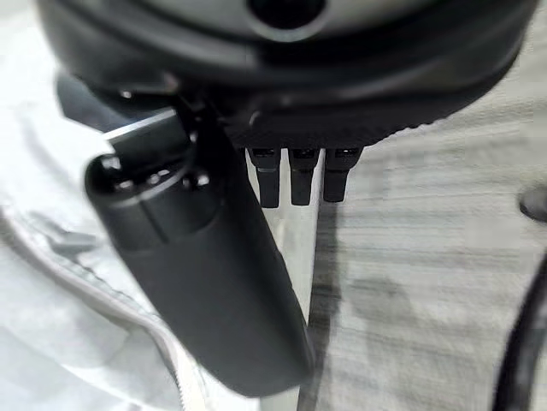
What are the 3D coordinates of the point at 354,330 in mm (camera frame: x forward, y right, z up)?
(529, 167, -236)

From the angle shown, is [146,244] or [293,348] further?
[293,348]

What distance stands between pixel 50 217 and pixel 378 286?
1.741 ft

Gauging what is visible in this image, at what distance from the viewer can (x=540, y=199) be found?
418mm

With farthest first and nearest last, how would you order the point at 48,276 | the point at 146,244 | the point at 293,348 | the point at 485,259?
the point at 485,259 → the point at 48,276 → the point at 293,348 → the point at 146,244

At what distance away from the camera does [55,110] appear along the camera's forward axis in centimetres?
11.4

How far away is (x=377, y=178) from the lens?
581 millimetres

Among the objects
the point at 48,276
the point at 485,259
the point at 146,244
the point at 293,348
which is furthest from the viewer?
the point at 485,259

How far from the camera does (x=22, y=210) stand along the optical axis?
0.127 m

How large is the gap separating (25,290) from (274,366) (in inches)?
5.94

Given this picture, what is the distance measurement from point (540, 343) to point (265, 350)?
4.20 inches

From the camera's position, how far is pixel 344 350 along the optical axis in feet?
1.744

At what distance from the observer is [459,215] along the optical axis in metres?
0.478

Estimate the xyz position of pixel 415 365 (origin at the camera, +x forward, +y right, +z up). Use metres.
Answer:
(0.461, 0.256, -0.268)

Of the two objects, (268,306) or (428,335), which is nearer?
(268,306)

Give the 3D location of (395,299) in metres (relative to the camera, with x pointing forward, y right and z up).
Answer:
(0.503, 0.238, -0.164)

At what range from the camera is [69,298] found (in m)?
0.155

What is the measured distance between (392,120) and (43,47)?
142 mm

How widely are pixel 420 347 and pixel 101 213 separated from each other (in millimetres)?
563

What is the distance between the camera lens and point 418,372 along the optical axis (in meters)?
0.457

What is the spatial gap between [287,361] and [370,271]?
50.3cm

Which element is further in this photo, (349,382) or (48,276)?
(349,382)

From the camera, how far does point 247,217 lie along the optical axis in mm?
63
